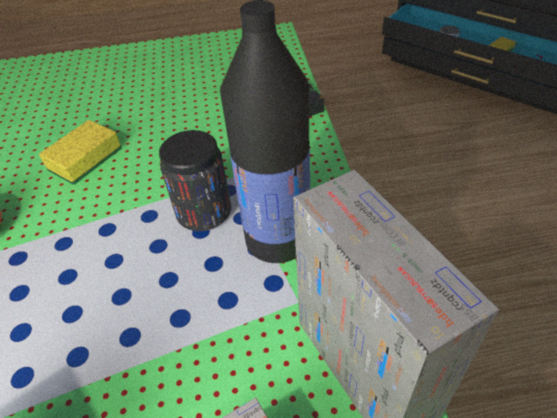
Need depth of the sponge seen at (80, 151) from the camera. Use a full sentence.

In this image, the depth of the sponge seen at (80, 151) is roughly 73.1 centimetres.

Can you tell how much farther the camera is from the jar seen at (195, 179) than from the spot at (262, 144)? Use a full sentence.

The offset in depth of the jar seen at (195, 179) relative to the spot at (262, 144) is 11.1 centimetres.

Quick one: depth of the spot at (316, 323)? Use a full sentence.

The camera is separated from the spot at (316, 323) by 48.8 centimetres.

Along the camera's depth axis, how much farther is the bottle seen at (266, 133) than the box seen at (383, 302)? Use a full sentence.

The difference in camera distance, the bottle seen at (266, 133) minus the box seen at (383, 302), is 13.4 centimetres.

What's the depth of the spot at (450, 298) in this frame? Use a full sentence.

The spot at (450, 298) appears at a camera distance of 32.3 centimetres.

